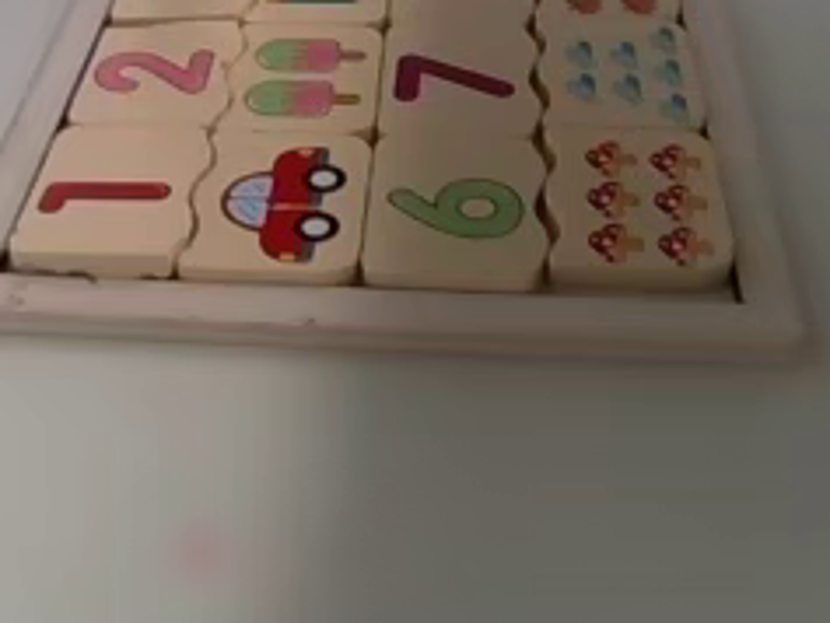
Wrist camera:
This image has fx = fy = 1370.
Is the number tile down or up from the puzzle board seen at <390, 82> as it appears in the image? Down
Is the number tile broader than 0.01m? (Y/N) Y
